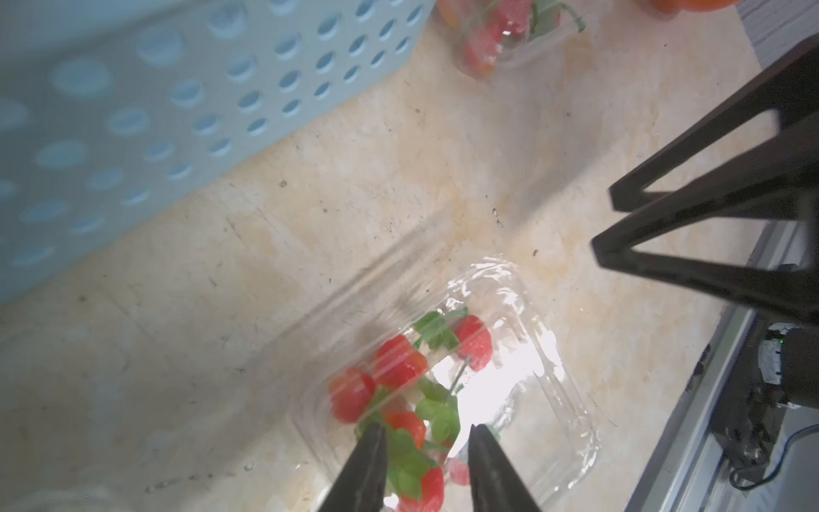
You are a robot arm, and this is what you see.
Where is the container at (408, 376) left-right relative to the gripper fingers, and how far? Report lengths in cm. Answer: 0.3 centimetres to the left
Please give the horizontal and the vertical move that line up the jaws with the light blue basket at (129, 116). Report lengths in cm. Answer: 6.3 centimetres to the left / 8.7 centimetres up
